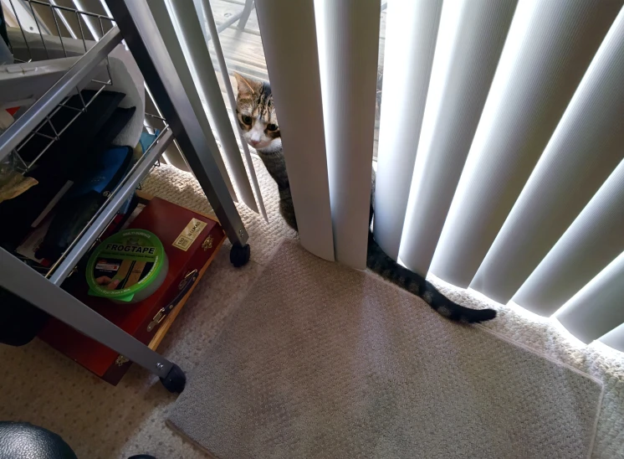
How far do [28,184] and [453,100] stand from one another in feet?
2.16

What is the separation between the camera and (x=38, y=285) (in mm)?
513

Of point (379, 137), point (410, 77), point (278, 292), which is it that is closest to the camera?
point (410, 77)

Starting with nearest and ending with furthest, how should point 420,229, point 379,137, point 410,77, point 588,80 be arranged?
point 588,80, point 410,77, point 379,137, point 420,229

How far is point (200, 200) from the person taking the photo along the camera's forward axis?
1.19 m

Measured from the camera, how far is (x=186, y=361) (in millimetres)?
934

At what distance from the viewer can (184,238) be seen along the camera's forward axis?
949 mm

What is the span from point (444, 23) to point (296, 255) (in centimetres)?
71

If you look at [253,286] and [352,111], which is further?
[253,286]

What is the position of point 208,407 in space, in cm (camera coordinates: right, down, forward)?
(-24, 41, 86)

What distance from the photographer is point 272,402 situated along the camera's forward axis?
0.86 metres

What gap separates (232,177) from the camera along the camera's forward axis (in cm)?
115

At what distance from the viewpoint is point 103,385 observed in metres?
0.92

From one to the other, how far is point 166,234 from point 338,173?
0.48 metres

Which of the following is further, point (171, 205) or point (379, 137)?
point (171, 205)

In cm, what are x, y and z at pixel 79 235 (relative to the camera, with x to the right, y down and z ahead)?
(-38, 1, 62)

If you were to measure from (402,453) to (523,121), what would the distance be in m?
0.68

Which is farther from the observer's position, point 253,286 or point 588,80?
point 253,286

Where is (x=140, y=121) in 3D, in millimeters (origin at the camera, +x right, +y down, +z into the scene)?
(-329, -207, 727)

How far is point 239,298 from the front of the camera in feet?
3.33

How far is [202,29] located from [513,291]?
2.70 ft

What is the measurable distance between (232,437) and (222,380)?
0.13 m

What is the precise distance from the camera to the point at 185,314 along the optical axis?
3.28 ft
